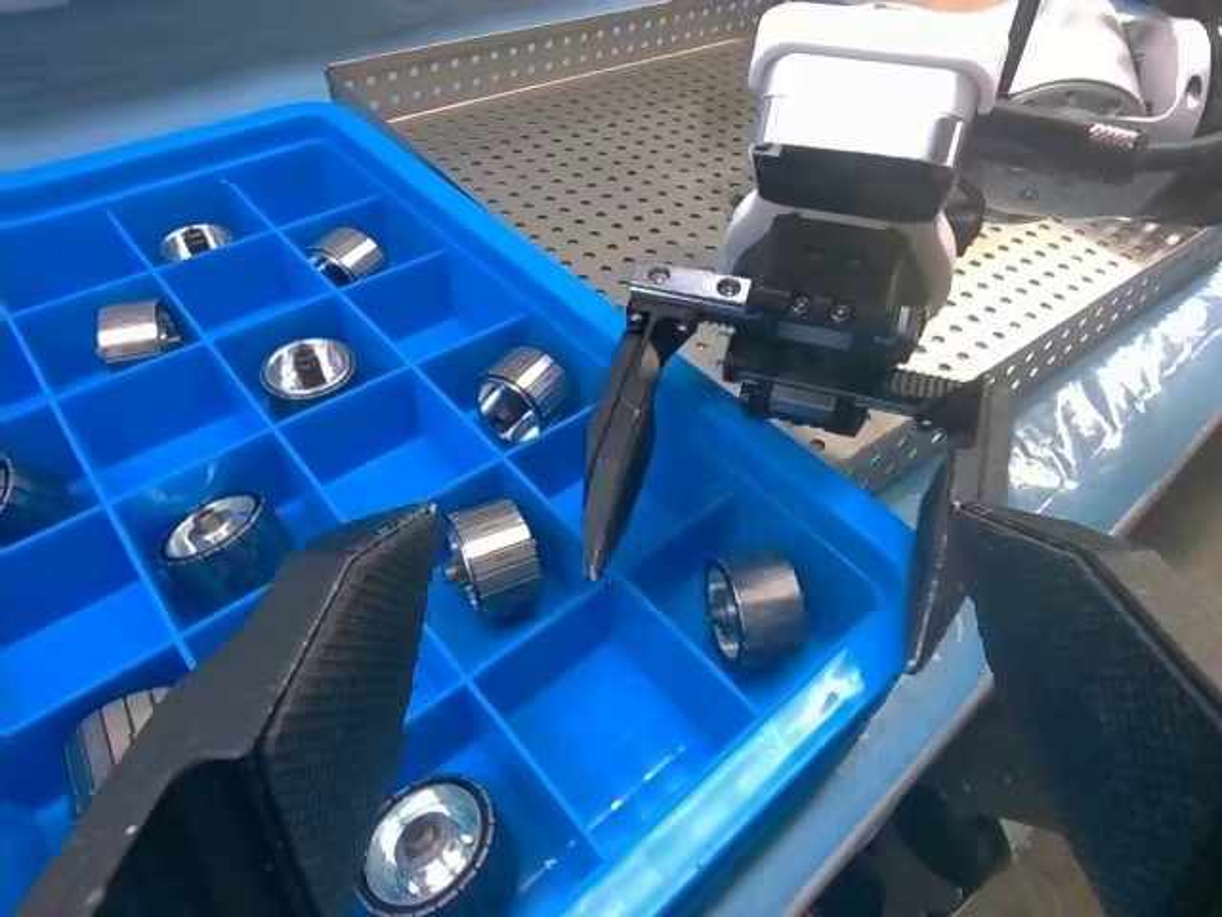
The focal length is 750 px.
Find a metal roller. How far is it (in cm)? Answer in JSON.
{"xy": [493, 558], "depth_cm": 22.2}
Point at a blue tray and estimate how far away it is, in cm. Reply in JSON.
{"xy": [625, 759], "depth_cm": 20.8}
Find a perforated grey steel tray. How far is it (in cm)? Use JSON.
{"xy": [600, 128], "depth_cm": 50.4}
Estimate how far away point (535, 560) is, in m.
0.225
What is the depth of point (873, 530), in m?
0.207
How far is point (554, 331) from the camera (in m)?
0.280
